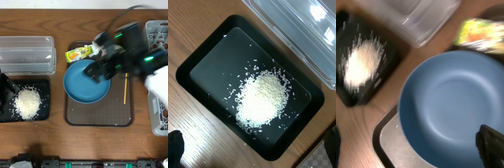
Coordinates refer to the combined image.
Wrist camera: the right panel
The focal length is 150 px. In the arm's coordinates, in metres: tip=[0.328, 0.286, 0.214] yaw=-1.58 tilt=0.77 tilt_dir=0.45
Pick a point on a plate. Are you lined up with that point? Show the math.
Plate: pixel (463, 102)
Where the gripper would land if lowered vertically: (451, 127)
Offset right in the image ≈ 0.025 m
Offset up in the image ≈ 0.047 m
Image right, in the arm's axes = (cos(yaw), sin(yaw)) = (cos(-1.58), sin(-1.58)) = (-0.009, -1.000)
Image up, in the arm's axes = (-sin(yaw), cos(yaw)) = (1.000, -0.009)
Move = offset right × image right + offset up × image up = 0.025 × (-0.009, -1.000) + 0.047 × (1.000, -0.009) = (0.047, -0.025) m
New position = tip + move = (0.328, 0.286) + (0.047, -0.025) = (0.375, 0.261) m
Length of the move = √(0.047² + (-0.025)²) = 0.053 m
Lined up (within 0.02 m)? 0.053 ≥ 0.02, so no
